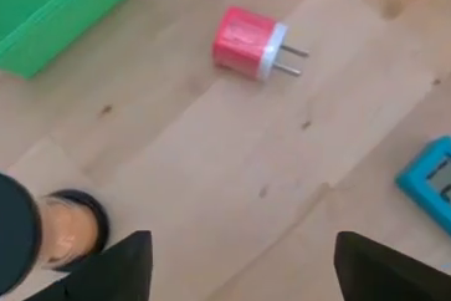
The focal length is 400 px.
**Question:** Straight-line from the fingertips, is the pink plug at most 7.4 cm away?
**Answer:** no

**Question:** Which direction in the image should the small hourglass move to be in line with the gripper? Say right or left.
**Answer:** right

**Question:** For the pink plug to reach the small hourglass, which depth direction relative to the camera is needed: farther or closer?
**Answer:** closer

